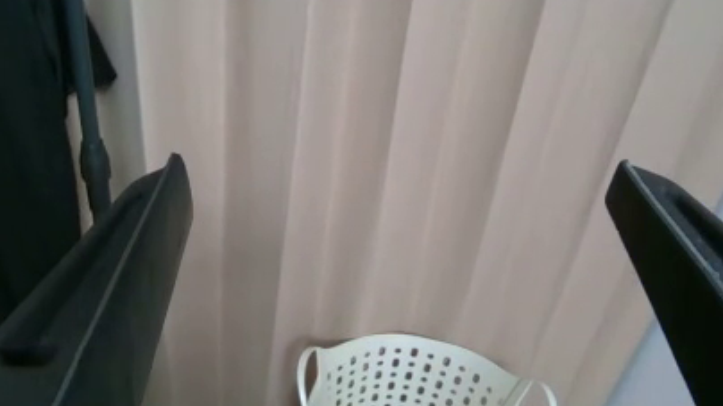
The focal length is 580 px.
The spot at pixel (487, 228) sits 109.1 centimeters from the camera.
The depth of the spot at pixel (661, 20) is 87.7 centimeters.
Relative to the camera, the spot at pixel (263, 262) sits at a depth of 109.0 centimeters.
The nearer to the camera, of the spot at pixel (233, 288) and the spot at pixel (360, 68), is the spot at pixel (360, 68).
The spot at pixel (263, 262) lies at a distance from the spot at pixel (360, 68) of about 41.8 centimeters.
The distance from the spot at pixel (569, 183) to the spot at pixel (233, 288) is 67.8 centimeters.
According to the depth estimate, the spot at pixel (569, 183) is 104.4 centimeters from the camera.
